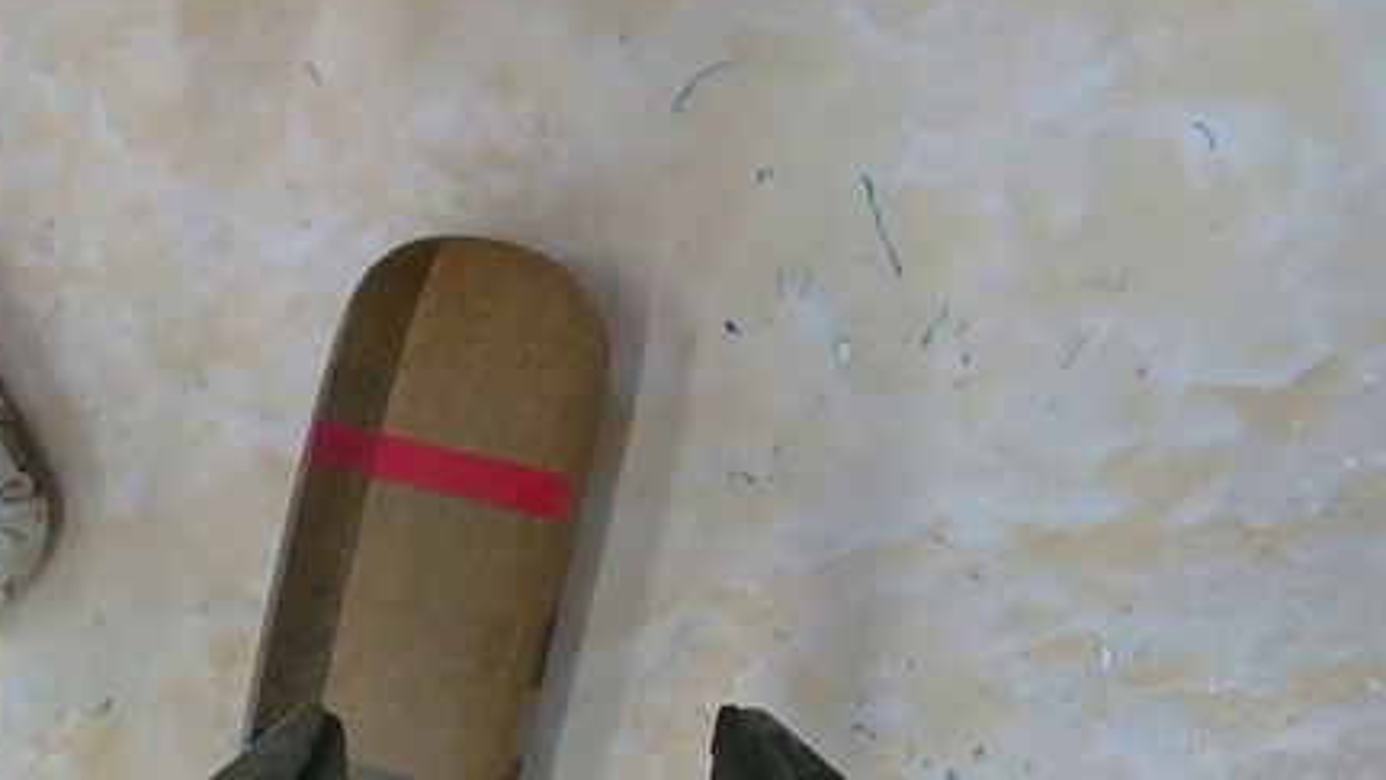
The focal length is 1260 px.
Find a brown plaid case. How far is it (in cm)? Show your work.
Pixel: (457, 418)
Edge pixels: (280, 562), (552, 623)
Size in the image = √((552 - 280)² + (623 - 562)²) = 279 px
Physical size ≈ 6.1 cm
Distance from the camera = focal length · physical size / size in the image = 1260 · 6.1 / 279 = 27.5 cm
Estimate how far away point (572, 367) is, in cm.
26.7
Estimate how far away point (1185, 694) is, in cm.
24.9
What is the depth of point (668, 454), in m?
0.287
